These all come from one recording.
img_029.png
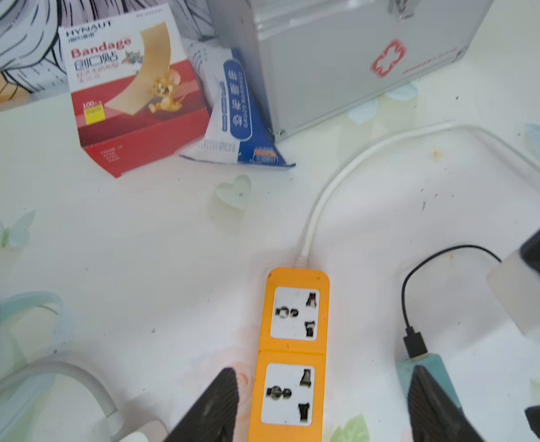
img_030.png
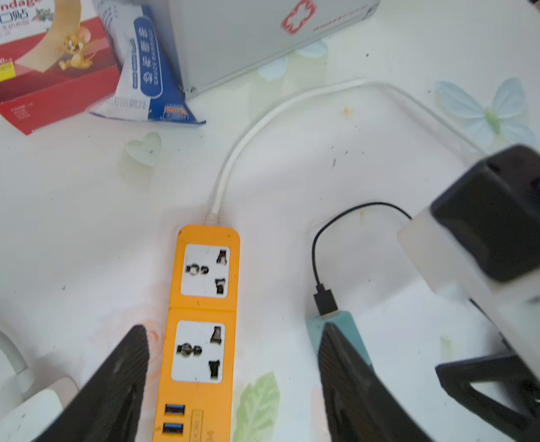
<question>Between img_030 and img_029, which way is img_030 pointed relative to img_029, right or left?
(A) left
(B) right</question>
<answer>B</answer>
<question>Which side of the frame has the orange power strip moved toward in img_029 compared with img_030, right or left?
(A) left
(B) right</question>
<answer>B</answer>
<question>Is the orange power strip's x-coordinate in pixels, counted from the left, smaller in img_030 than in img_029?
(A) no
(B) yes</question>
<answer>B</answer>
